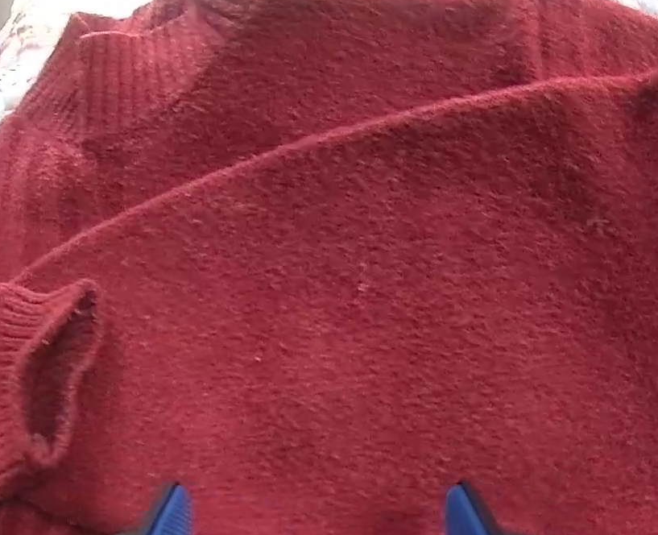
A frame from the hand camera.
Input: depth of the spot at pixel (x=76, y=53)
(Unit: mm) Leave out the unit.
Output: 238
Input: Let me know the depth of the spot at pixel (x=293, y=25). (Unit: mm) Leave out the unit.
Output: 173
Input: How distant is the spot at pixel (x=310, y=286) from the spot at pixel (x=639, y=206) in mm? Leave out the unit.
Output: 105
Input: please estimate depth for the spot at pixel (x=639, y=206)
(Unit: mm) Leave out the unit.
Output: 125
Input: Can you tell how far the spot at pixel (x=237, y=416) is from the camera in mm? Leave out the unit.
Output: 155
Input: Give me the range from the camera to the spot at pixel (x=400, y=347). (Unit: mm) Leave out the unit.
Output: 145
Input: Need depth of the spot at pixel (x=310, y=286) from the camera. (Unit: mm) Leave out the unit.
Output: 160
